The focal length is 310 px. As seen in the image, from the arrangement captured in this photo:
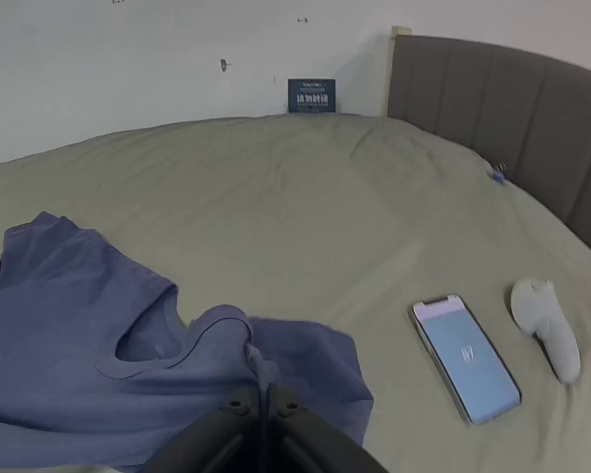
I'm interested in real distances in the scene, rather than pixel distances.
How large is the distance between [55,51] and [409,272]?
120.6cm

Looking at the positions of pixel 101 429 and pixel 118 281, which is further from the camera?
pixel 118 281

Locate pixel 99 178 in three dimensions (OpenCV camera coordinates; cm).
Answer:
(-40.5, -12.7, 55.2)

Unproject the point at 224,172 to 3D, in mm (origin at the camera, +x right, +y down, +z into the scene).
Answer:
(-129, -119, 554)

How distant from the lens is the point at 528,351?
0.257 meters

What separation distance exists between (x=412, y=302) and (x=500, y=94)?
0.537 metres

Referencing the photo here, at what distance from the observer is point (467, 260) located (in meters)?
0.370

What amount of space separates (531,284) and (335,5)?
3.418 feet

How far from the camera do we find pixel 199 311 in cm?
29.0

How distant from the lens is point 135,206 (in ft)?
1.488

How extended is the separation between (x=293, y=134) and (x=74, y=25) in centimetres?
84.3

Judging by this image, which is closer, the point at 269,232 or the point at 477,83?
the point at 269,232

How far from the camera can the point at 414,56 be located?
0.811m

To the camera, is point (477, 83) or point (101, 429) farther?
point (477, 83)

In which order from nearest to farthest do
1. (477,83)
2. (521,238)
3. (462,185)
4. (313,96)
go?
(521,238)
(462,185)
(477,83)
(313,96)

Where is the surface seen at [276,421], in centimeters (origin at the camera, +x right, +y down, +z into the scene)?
(-0.5, 5.3, 7.8)

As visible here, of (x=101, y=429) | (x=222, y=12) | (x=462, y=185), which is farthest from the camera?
(x=222, y=12)

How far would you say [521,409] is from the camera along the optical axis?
0.206 metres

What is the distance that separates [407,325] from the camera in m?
0.293

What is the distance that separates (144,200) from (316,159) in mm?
335

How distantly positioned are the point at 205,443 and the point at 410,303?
290 mm

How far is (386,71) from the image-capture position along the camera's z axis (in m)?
1.044

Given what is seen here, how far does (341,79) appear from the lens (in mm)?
1037
